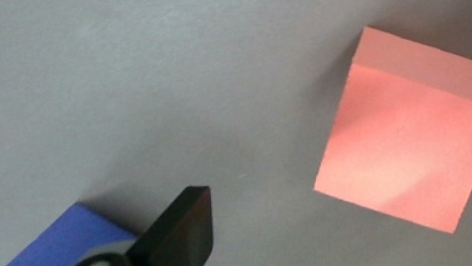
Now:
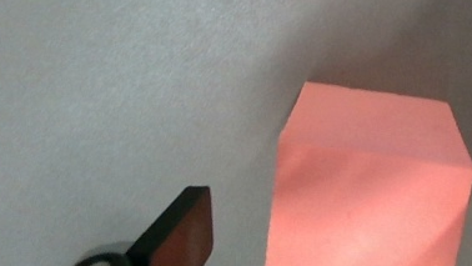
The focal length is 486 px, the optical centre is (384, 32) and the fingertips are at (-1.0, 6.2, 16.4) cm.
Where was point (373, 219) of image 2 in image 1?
[412, 137]
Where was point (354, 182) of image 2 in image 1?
[401, 105]
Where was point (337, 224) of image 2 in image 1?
[382, 137]
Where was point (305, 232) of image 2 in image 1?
[355, 140]
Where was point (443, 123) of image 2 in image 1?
out of view
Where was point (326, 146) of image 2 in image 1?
[383, 73]
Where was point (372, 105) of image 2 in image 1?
[420, 53]
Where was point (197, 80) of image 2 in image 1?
[275, 10]
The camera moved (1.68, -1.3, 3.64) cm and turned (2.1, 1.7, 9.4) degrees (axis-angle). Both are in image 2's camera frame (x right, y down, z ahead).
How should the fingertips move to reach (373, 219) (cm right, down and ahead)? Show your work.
Same point in image 1: (412, 137)
Lens distortion: small
Corrected for the turn = (412, 137) rotated by (-2.1, -1.7, -9.4) degrees = (416, 151)
Parallax in y = 151 − 219 = -68 px
Pixels from centre = 151 − 32 = 119 px
Depth = (focal length × move down − pixels from centre × move ahead) / parallax = (486 × (-1.3) − 119 × 3.64) / (-68) = (-631.8 − 433.16) / (-68) = -1064.96 / (-68) = 15.7 cm
Right of the camera = (x − centre x) × depth / focal length = (373 − 384) × 15.7 / 486 = -0.4 cm
Down from the camera = (y − centre y) × depth / focal length = (219 − 32) × 15.7 / 486 = 6.0 cm
From the fingertips = (right, down, depth) − fingertips = (-0.4, 6.0, 15.7) − (-1.0, 6.2, 16.4) = (0.6, -0.2, -0.7) cm
Is that point where the fingertips would close? yes
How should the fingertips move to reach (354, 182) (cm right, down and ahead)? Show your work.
Same point in image 1: (401, 105)
Lens distortion: small
Corrected for the turn = (401, 105) rotated by (-2.1, -1.7, -9.4) degrees = (400, 121)
Parallax in y = 121 − 182 = -61 px
Pixels from centre = 121 − 32 = 89 px
Depth = (focal length × move down − pixels from centre × move ahead) / parallax = (486 × (-1.3) − 89 × 3.64) / (-61) = (-631.8 − 323.96) / (-61) = -955.76 / (-61) = 15.7 cm
Right of the camera = (x − centre x) × depth / focal length = (354 − 384) × 15.7 / 486 = -1.0 cm
Down from the camera = (y − centre y) × depth / focal length = (182 − 32) × 15.7 / 486 = 4.8 cm
From the fingertips = (right, down, depth) − fingertips = (-1.0, 4.8, 15.7) − (-1.0, 6.2, 16.4) = (0.0, -1.4, -0.7) cm
Is that point where the fingertips would close? maybe
